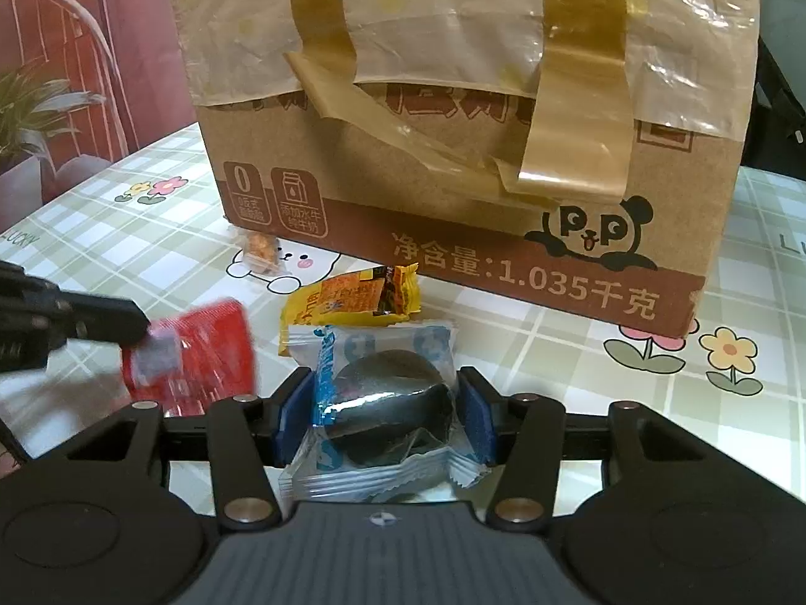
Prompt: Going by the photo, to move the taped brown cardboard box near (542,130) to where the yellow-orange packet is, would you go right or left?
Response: Left

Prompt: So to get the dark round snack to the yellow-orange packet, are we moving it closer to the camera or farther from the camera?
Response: Farther

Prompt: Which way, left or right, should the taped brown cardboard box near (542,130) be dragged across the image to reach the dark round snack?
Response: Left

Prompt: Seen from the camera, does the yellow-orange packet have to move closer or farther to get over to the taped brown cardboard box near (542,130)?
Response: Closer

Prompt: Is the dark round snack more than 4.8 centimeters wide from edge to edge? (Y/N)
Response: N

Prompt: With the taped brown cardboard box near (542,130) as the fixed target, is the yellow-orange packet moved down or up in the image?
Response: Up

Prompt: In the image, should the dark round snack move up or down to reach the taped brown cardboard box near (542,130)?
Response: Up

